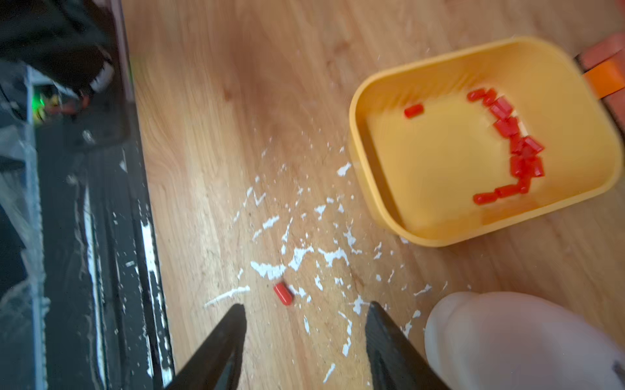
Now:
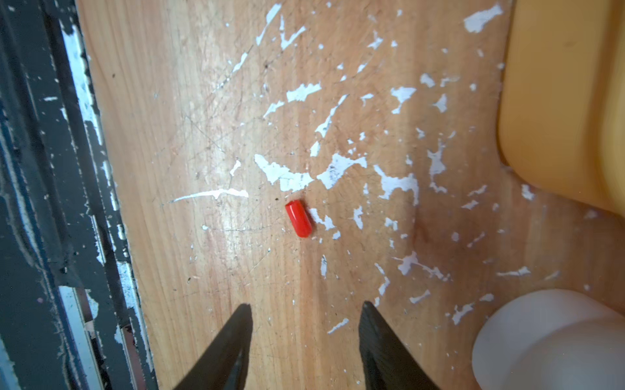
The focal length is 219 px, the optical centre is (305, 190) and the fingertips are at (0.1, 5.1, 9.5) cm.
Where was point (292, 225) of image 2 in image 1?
[280, 300]
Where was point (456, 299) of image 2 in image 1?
[398, 321]
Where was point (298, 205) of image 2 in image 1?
[281, 286]
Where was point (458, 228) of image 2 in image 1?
[378, 271]
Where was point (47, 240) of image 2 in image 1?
[111, 367]
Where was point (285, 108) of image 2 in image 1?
[263, 232]
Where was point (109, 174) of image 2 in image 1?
[162, 301]
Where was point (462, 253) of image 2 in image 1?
[387, 287]
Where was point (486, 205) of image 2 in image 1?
[386, 253]
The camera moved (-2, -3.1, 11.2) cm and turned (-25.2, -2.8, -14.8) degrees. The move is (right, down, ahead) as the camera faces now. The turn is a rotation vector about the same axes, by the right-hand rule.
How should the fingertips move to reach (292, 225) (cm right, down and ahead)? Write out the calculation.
Same point in image 1: (280, 300)
Lens distortion: small, but non-square pixels can throw off triangulation
Depth ≈ 15.0 cm
Right of the camera ≈ -0.9 cm
Down from the camera ≈ 2.2 cm
From the fingertips = (right, down, depth) - fingertips = (-0.9, 2.2, 15.0) - (0.1, 5.1, 9.5) = (-1.0, -2.9, 5.5) cm
If I closed now, would that point be between the fingertips? no
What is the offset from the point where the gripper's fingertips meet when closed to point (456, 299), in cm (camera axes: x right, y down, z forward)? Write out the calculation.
Same point in image 1: (398, 321)
Lens distortion: small
With the camera's turn undone = (398, 321) rotated by (25.2, 2.8, 14.8) degrees = (375, 231)
Parallax in x = 375 - 456 = -81 px
Pixels from centre = 375 - 305 = 70 px
Depth = (focal length * move right - pixels from centre * move ahead) / parallax = (219 * (-2) - 70 * 11.2) / (-81) = (-438 - 784) / (-81) = -1222 / (-81) = 15.1 cm
Right of the camera ≈ 10.4 cm
Down from the camera ≈ 7.1 cm
From the fingertips = (right, down, depth) - fingertips = (10.4, 7.1, 15.1) - (0.1, 5.1, 9.5) = (10.3, 2.0, 5.6) cm
If I closed now, would that point be between the fingertips? no
